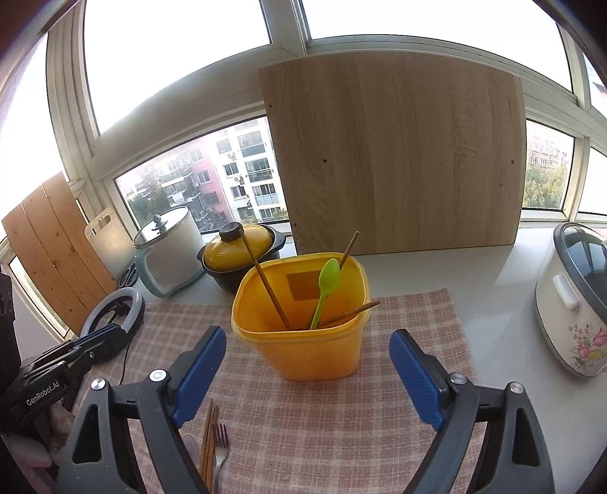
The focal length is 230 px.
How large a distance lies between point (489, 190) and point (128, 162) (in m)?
0.91

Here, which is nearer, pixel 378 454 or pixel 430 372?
pixel 430 372

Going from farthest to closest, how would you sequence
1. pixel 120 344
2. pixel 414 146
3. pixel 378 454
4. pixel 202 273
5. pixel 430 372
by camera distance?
1. pixel 202 273
2. pixel 120 344
3. pixel 414 146
4. pixel 378 454
5. pixel 430 372

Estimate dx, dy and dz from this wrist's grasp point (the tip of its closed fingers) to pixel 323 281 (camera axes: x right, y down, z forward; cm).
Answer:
(1.9, -1.6, 13.6)

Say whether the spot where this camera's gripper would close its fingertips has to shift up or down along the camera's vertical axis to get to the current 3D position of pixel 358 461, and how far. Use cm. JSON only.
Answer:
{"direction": "down", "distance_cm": 20.0}

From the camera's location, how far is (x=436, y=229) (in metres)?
0.43

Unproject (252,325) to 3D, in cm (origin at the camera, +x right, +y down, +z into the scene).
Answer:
(-6.4, 7.4, 27.1)

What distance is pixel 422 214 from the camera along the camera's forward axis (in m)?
0.42

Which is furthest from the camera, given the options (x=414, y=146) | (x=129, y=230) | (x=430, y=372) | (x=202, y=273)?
(x=129, y=230)

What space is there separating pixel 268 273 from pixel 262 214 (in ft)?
1.19

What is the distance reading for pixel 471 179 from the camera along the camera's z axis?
362mm

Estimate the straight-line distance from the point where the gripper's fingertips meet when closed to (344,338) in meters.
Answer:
0.09

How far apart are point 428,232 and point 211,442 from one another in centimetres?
54.3

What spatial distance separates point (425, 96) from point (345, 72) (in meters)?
0.15

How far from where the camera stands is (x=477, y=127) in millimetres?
301

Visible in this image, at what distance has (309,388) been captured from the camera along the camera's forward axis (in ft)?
0.96

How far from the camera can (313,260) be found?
28.9cm

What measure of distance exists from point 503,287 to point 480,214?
0.537 feet

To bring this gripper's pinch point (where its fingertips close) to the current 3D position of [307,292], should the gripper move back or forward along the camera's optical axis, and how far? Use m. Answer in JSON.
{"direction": "forward", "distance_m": 0.191}

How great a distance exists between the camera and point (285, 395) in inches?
11.46

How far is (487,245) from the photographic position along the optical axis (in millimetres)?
430

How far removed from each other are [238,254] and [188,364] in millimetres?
357

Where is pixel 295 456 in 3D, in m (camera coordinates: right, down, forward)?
(-0.012, 0.240, 0.218)

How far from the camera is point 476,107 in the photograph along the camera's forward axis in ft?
0.91

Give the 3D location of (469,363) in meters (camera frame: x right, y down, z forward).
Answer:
(0.236, 0.143, 0.252)

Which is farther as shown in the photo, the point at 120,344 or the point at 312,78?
the point at 120,344

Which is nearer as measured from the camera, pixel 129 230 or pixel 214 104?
pixel 214 104
